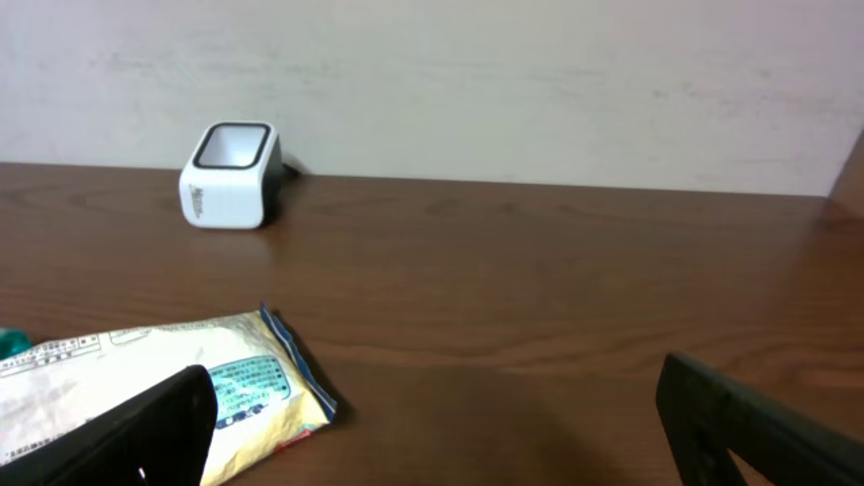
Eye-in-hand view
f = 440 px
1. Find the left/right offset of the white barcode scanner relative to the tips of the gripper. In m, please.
left by 0.202
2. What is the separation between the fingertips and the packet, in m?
0.259
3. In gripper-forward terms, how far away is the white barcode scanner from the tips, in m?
0.360
